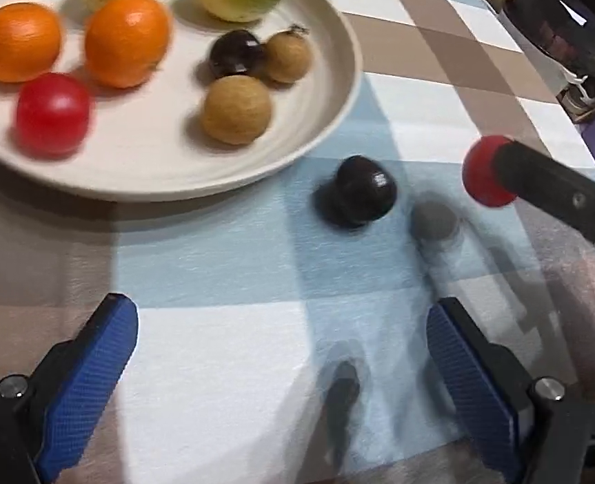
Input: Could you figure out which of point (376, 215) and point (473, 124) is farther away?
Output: point (473, 124)
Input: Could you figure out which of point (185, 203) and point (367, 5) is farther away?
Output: point (367, 5)
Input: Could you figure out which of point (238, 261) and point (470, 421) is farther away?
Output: point (238, 261)
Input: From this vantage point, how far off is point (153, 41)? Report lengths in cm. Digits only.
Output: 14.9
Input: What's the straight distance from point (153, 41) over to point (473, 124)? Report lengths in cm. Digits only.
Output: 18.8
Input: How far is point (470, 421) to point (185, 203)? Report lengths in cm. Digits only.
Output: 12.3
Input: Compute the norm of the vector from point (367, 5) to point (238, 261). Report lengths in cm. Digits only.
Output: 22.5
